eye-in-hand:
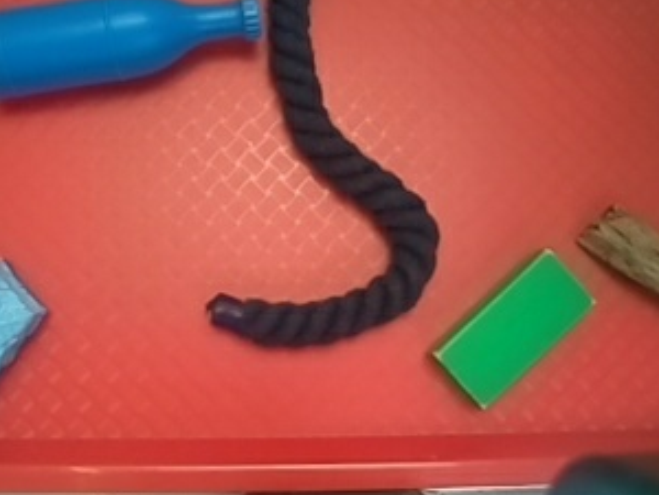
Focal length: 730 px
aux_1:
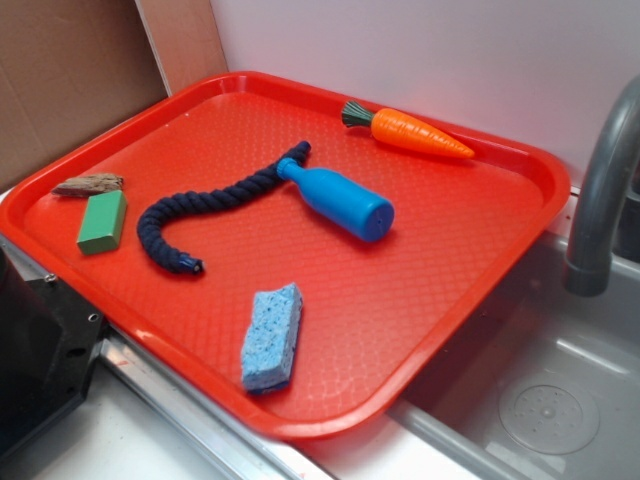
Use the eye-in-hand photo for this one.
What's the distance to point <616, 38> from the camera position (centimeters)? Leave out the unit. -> 32
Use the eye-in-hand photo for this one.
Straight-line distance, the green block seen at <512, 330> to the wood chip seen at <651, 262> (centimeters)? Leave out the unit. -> 6
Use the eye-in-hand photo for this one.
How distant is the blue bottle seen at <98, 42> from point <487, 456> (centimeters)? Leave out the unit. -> 21
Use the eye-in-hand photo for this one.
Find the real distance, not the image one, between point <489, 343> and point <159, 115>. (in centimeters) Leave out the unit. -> 16
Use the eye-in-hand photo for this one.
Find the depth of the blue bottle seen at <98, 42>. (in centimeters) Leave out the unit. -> 27
